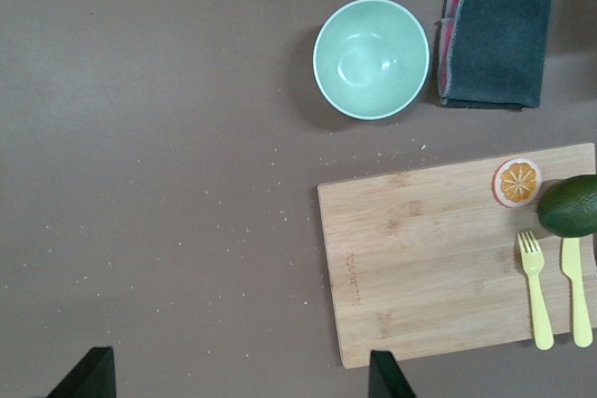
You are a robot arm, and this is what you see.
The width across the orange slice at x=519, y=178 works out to 2.2 inches.
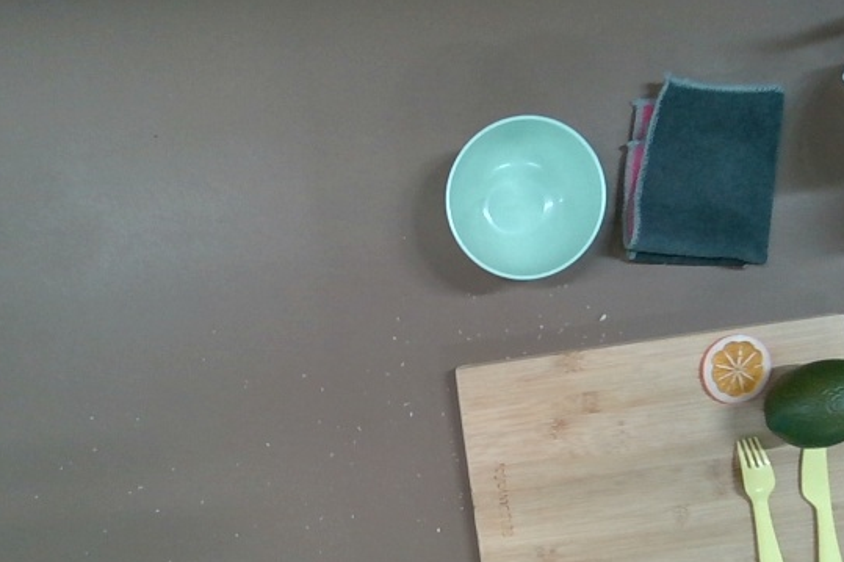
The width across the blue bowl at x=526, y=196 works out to 4.6 inches.
